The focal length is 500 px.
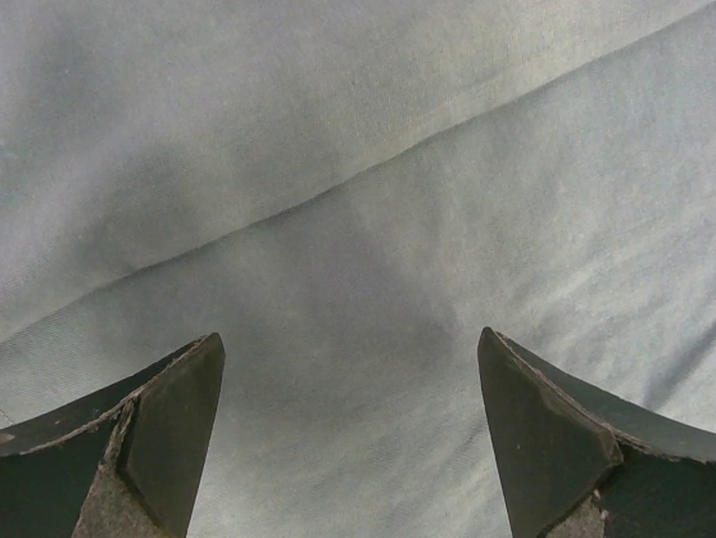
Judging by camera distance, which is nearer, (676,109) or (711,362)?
(676,109)

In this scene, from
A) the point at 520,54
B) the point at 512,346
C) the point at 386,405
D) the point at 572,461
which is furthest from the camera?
the point at 386,405

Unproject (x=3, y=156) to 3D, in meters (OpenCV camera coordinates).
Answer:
(-0.101, -0.032, 0.141)

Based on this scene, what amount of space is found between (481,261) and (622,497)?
10.0 centimetres

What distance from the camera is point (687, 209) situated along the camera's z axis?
0.547ft

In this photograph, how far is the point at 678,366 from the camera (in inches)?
7.06

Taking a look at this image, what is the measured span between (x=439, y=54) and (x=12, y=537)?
14.6 centimetres

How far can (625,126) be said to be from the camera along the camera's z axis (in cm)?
15.9

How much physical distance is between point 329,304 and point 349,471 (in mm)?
62

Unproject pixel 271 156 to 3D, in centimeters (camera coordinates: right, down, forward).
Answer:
(-2.6, -3.3, 14.9)

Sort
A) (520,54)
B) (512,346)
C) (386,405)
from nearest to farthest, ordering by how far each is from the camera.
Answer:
(512,346), (520,54), (386,405)

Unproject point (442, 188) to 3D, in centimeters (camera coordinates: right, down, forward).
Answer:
(2.6, -2.5, 15.7)

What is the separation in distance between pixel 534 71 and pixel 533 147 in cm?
2.2

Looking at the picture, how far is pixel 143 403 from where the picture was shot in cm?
9.3

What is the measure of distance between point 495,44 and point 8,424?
19.3 centimetres

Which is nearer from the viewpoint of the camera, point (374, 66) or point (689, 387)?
point (374, 66)

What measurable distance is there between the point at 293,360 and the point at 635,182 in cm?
12.5

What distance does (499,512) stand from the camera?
185 millimetres

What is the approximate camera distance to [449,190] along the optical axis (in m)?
0.157

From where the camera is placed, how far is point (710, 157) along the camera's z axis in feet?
0.536

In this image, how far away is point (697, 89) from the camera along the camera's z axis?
0.158 metres

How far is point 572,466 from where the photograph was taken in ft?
0.280
